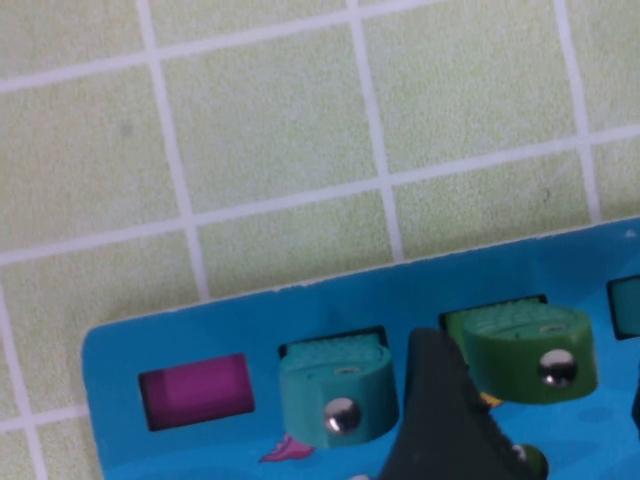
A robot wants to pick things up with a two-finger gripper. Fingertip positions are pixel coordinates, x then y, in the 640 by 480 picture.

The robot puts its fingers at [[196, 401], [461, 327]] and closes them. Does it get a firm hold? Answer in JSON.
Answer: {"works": false, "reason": "blocked"}

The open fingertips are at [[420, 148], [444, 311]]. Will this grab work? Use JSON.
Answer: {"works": false, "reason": "misses"}

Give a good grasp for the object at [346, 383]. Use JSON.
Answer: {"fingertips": [[322, 293], [348, 451]]}

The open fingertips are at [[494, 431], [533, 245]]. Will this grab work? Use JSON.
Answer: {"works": true}

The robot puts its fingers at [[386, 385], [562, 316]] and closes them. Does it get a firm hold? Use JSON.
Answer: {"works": false, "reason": "blocked"}

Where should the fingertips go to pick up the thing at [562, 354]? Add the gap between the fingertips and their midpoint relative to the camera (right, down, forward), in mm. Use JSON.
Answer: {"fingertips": [[489, 257], [523, 414]], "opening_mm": 35, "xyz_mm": [40, 19, 132]}

